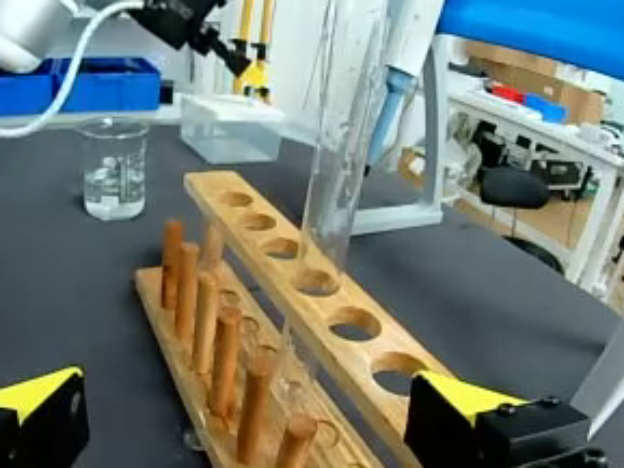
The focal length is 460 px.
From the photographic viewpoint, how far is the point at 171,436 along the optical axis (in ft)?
0.66

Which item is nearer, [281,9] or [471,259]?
[471,259]

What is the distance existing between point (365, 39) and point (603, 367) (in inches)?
8.31

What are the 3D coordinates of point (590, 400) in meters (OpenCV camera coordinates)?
(0.161, 0.094, 0.212)

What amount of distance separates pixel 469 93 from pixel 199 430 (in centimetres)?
213.0

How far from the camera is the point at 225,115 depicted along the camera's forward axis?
53.5 centimetres

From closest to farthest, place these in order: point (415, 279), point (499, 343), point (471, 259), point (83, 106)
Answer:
point (499, 343)
point (415, 279)
point (471, 259)
point (83, 106)

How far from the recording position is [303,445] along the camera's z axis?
13.6 centimetres

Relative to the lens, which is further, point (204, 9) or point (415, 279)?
point (204, 9)

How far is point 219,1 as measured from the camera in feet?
1.56

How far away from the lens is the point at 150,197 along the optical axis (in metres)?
0.45

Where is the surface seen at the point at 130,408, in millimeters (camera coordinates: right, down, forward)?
(-92, 93, 212)

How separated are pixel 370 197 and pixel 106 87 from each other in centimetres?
137.9

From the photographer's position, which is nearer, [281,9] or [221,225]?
[221,225]

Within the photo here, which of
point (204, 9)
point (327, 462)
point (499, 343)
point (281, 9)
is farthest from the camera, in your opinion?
point (281, 9)

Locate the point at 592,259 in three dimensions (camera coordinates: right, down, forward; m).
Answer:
(1.232, 0.122, 1.714)

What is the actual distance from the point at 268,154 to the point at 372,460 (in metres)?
0.46

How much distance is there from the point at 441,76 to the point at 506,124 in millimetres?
1612

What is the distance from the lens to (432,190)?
481 mm

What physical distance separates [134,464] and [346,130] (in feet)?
0.57

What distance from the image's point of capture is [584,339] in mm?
330

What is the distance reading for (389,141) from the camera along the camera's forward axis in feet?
10.13

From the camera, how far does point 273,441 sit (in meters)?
0.20
